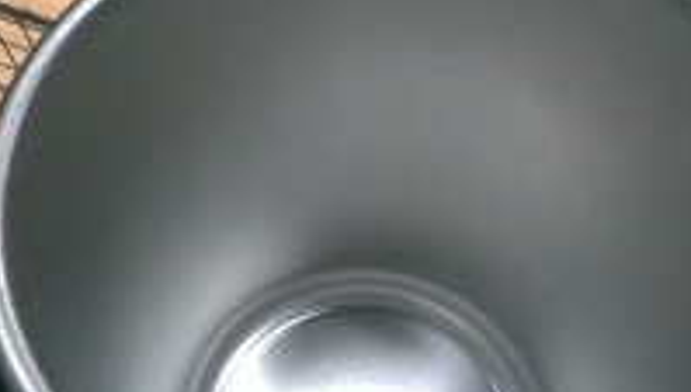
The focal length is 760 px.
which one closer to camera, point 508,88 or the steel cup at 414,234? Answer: point 508,88
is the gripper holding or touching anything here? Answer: Can't tell, no gripper visible
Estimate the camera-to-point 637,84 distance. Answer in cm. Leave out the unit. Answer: 9.3
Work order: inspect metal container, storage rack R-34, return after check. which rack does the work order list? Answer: The work order lists rack R-34.
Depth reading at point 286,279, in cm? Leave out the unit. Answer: 12.5
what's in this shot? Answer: A close-up, slightly blurry look down into a round grey metal container with a shiny raised circle at its base, with a bit of dark wire mesh over a tan surface in the top left corner.
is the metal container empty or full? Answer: Looks empty in the visible part
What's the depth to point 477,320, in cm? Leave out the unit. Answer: 12.5
